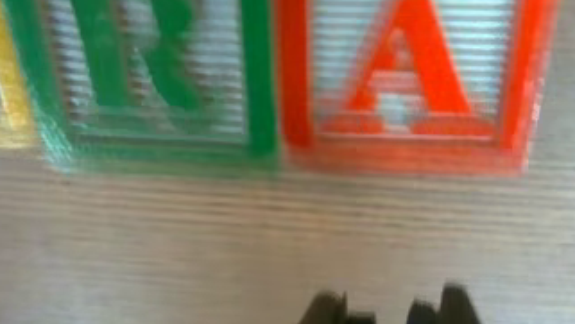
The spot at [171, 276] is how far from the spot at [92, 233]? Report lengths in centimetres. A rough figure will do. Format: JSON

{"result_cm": 2}

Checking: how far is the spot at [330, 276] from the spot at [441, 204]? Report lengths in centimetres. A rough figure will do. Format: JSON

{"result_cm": 3}

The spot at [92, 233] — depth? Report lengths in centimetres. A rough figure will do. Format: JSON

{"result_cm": 13}

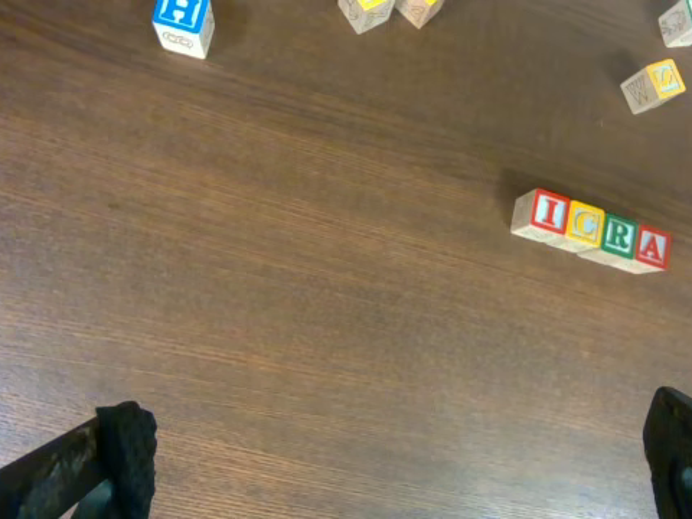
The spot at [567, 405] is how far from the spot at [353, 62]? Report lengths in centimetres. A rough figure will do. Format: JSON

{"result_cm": 31}

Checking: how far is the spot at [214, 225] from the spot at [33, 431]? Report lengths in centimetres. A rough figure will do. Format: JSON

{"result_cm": 16}

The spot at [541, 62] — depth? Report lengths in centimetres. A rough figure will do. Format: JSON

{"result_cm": 39}

